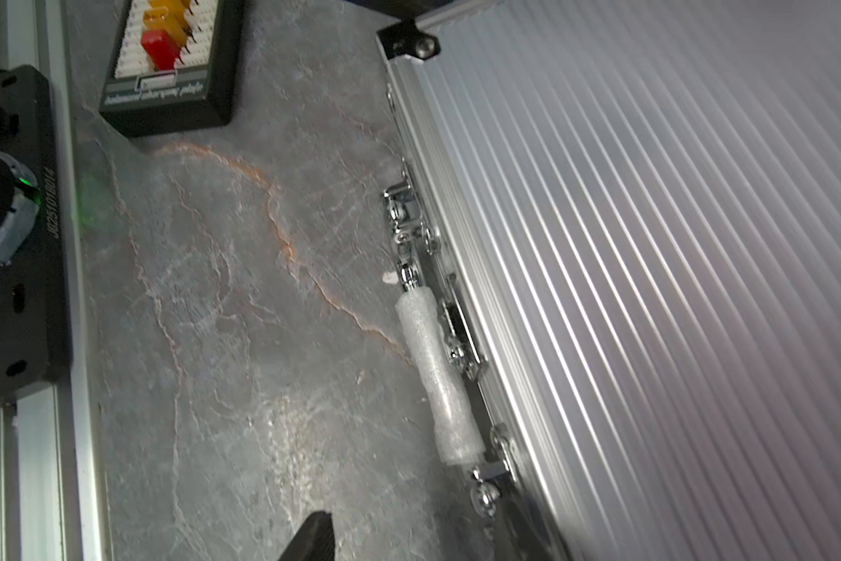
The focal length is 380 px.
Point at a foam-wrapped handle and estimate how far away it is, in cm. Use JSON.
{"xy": [457, 437], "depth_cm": 13.4}
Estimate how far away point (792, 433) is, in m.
0.108
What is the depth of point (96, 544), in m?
0.165
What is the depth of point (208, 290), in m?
0.189
